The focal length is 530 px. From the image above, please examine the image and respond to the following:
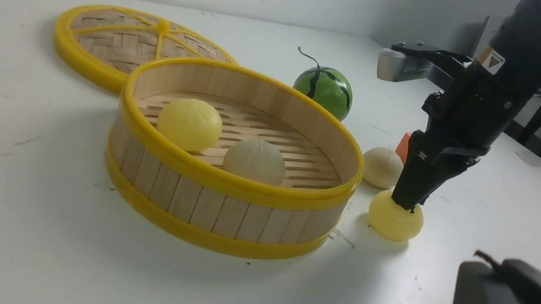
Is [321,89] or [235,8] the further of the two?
[235,8]

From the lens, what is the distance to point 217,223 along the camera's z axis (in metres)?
0.397

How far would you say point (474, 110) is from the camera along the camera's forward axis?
0.412 metres

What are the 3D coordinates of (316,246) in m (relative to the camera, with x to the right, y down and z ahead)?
(0.040, 0.083, 0.455)

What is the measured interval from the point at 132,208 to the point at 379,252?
23.0cm

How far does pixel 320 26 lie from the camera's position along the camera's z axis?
43.43 inches

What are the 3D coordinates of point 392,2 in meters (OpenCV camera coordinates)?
(0.276, -0.337, 1.192)

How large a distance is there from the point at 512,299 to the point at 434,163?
349mm

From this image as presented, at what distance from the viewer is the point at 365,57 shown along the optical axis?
1059mm

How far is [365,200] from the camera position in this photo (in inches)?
22.16

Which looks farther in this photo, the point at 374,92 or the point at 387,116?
the point at 374,92

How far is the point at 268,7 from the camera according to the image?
99.0 cm

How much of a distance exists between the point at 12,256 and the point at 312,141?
0.319m

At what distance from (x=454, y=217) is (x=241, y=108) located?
10.93 inches

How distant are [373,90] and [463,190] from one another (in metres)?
0.276

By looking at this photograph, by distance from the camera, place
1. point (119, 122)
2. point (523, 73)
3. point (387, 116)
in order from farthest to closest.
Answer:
point (387, 116) > point (119, 122) > point (523, 73)

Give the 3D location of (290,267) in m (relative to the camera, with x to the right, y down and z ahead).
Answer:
(0.016, 0.094, 0.425)

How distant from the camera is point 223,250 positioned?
0.408 metres

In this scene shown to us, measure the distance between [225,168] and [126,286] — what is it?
0.131 metres

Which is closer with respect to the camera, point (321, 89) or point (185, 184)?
point (185, 184)

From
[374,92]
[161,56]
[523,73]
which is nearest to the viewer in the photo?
[523,73]

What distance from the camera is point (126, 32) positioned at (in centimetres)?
60.9

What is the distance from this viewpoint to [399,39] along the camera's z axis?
4.281 ft
